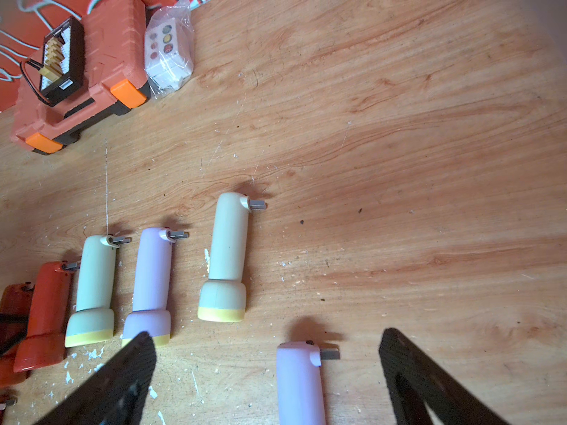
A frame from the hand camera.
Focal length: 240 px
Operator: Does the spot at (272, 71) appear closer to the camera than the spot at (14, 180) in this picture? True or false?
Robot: True.
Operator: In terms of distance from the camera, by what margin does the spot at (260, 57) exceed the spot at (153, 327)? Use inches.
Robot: 3.7
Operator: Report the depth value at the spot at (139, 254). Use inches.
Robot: 10.6
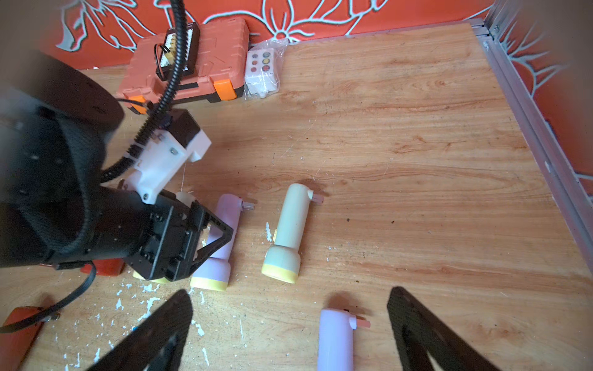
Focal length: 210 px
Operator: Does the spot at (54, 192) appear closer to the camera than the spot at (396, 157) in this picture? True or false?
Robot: True.
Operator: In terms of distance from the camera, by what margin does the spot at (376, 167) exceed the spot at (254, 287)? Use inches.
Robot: 1.8
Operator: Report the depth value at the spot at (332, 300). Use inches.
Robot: 10.3
